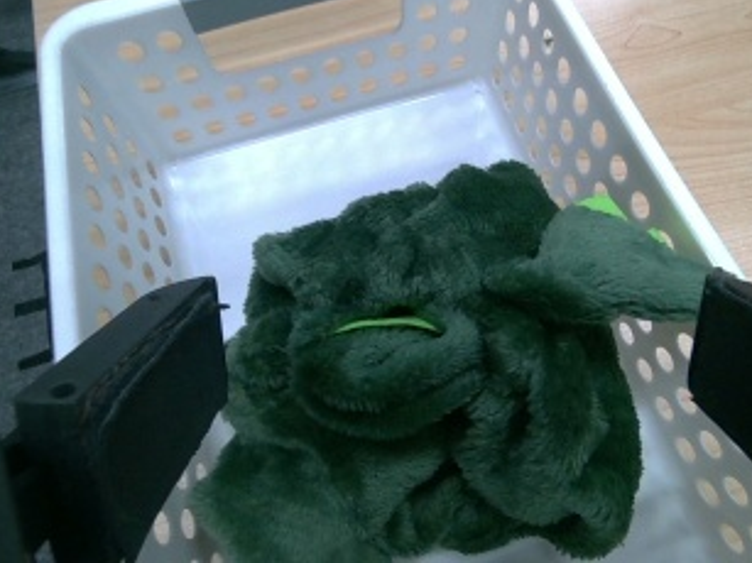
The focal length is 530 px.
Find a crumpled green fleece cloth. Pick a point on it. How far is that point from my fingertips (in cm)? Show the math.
Where the fingertips would meet: at (447, 304), depth ≈ 11.4 cm
Crumpled green fleece cloth: at (434, 380), depth ≈ 11.8 cm
Ahead = object depth - fingertip depth = 11.8 - 11.4 = 0.4 cm
Right of the fingertips ≈ -0.2 cm
Down from the fingertips ≈ 1.7 cm
Straight-line distance = √(ahead² + right² + down²) = √(0.4² + (-0.2)² + 1.7²) = 1.8 cm
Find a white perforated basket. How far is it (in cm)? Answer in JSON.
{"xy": [131, 160], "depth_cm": 20.7}
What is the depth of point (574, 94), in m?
0.182
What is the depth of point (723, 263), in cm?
13.8
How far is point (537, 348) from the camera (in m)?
0.120
